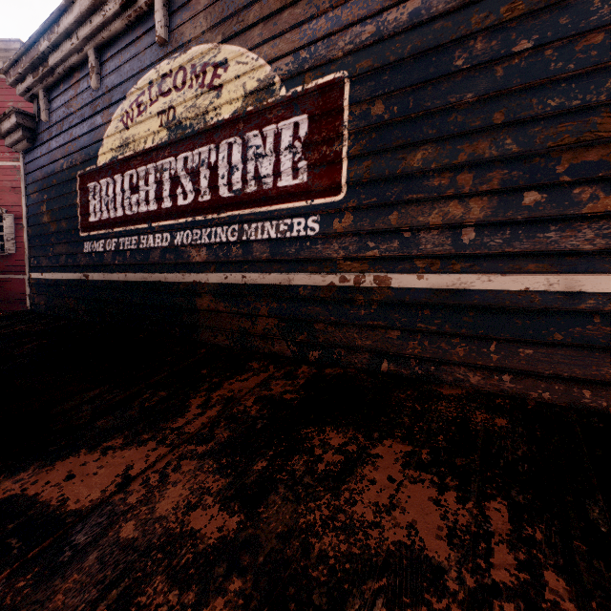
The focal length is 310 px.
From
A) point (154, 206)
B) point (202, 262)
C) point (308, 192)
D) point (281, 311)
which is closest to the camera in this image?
point (308, 192)

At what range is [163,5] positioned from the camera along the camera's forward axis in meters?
3.68

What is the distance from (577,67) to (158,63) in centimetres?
442

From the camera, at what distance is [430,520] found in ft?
4.28

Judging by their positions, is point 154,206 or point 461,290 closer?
point 461,290

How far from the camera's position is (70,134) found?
527 centimetres

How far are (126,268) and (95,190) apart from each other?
1.52 meters

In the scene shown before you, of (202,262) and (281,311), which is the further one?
(202,262)

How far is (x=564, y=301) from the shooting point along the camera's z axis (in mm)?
1900

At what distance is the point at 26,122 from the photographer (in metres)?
5.84

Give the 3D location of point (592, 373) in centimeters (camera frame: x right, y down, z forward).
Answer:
(174, 41, 185)

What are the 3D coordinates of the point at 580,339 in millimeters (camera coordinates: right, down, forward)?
(1685, 207, 1869)

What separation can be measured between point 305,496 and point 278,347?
5.71ft

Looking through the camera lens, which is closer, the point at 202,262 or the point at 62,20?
the point at 202,262

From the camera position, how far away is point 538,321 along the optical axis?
6.50ft

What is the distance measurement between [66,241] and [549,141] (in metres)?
6.93

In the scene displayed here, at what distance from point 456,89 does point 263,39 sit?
201cm

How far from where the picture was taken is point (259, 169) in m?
3.13

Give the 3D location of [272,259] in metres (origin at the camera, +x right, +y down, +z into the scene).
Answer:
(-0.33, -0.47, 3.09)

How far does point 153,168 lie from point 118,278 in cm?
173

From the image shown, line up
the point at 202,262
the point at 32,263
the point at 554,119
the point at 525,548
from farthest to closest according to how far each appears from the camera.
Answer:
the point at 32,263 → the point at 202,262 → the point at 554,119 → the point at 525,548

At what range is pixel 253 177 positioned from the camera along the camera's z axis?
3.16 meters

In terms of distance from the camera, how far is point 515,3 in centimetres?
196
